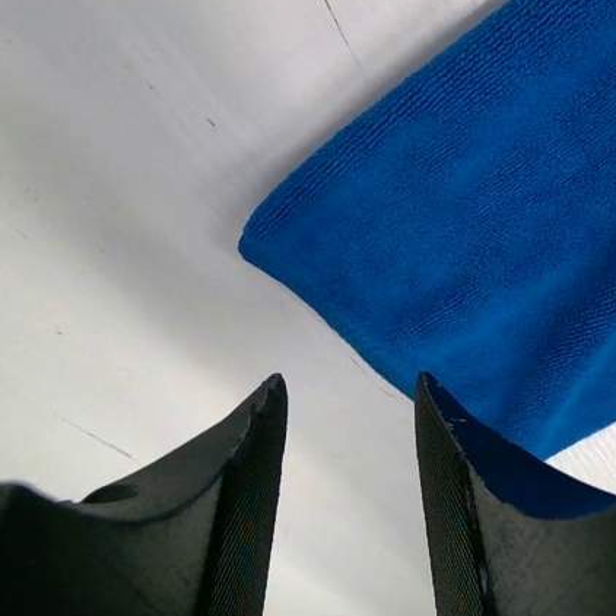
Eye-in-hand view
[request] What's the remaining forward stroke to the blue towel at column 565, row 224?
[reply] The approach depth from the fingertips to the blue towel at column 565, row 224 is about 4.6 centimetres.
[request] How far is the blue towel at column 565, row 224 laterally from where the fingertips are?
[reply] Laterally, the blue towel at column 565, row 224 lies away from the gripper tips by 6.6 centimetres right.
